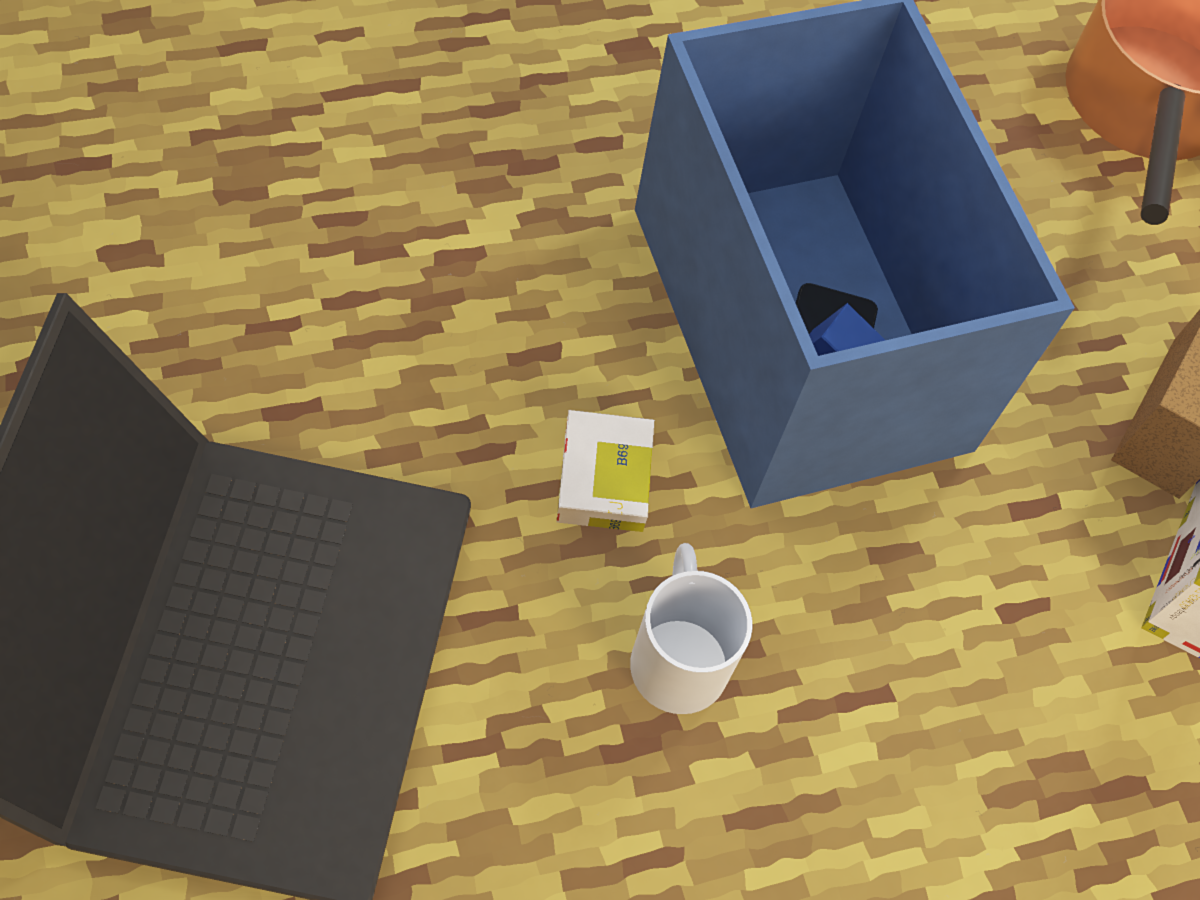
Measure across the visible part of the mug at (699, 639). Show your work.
True size ≈ 7.8 cm
Endpoints: (645, 611), (738, 660)
Size in pixels = √((738 - 645)² + (660 - 611)²) = 105 px
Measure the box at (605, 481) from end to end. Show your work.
True size ≈ 9.1 cm
Endpoints: (601, 526), (612, 415)
Size in pixels = √((612 - 601)² + (526 - 415)²) = 112 px
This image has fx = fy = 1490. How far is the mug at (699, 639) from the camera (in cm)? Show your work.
Depth = focal length × true size / size in pixels = 1490 × 7.8 / 105 = 110.7 cm
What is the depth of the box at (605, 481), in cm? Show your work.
Depth = focal length × true size / size in pixels = 1490 × 9.1 / 112 = 121.1 cm
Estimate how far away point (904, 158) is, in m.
1.215
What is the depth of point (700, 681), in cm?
104.0
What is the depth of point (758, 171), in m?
1.304
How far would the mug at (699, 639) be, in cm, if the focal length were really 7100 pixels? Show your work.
Depth = focal length × true size / size in pixels = 7100 × 7.8 / 105 = 527.4 cm
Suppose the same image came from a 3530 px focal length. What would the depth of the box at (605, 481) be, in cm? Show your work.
Depth = focal length × true size / size in pixels = 3530 × 9.1 / 112 = 286.8 cm
